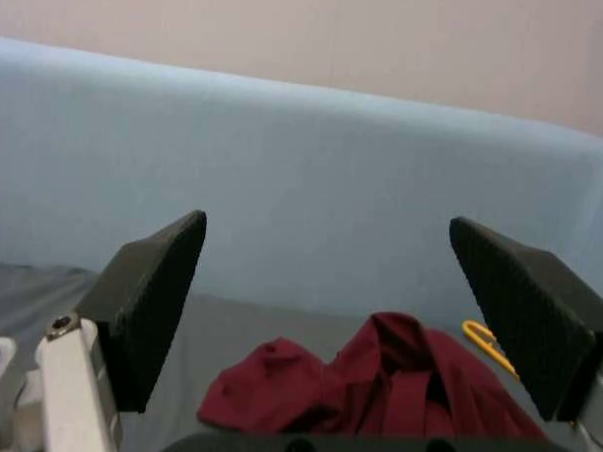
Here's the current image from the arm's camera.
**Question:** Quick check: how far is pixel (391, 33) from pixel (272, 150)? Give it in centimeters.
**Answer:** 37.2 cm

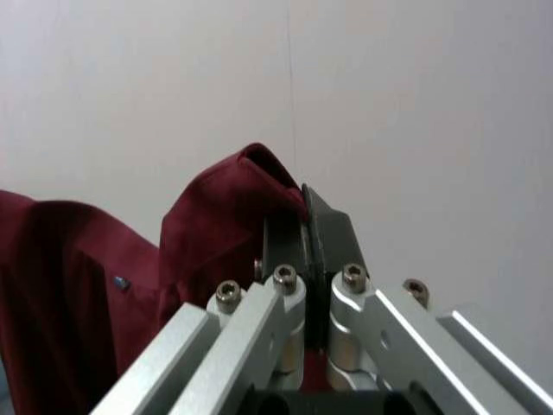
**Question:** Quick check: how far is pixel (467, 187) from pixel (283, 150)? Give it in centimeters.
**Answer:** 41.7 cm

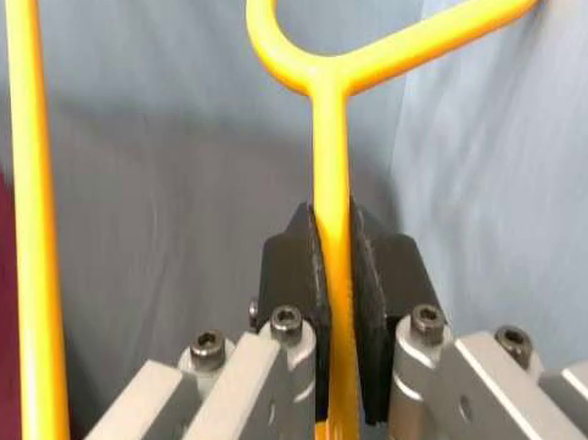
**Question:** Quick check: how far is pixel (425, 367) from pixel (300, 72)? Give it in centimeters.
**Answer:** 8.8 cm

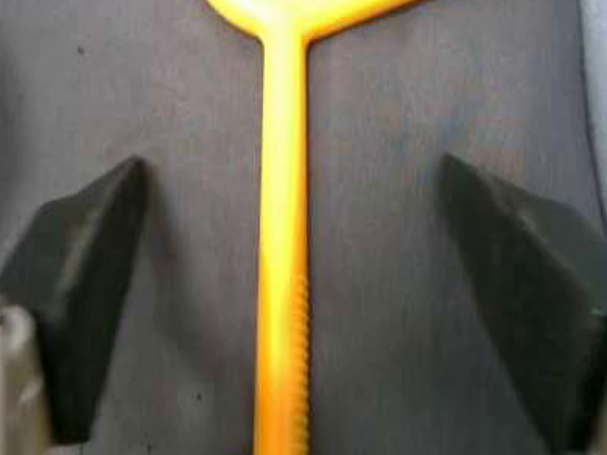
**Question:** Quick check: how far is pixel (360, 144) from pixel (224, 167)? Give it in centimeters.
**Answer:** 3.9 cm

